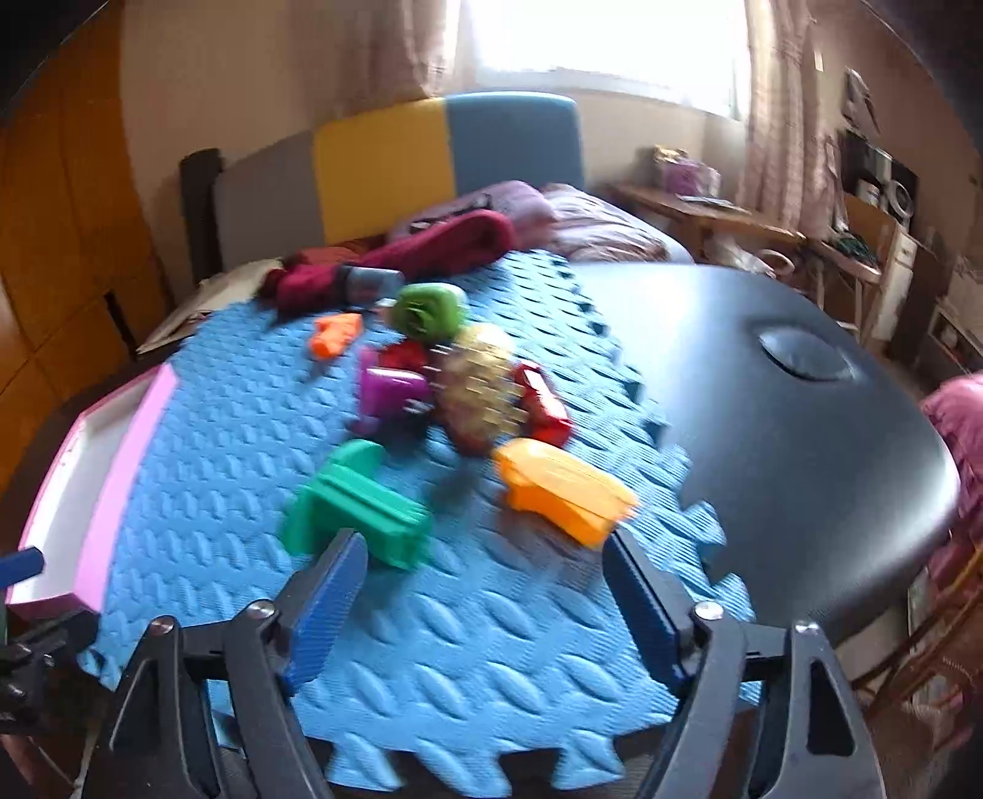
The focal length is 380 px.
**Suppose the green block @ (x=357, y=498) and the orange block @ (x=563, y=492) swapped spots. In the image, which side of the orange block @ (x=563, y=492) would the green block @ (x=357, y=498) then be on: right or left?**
right

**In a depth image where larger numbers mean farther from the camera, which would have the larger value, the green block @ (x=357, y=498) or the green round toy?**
the green round toy

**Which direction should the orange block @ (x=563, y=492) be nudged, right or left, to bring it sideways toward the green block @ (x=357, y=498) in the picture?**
left

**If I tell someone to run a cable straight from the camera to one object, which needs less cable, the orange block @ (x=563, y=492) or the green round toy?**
the orange block

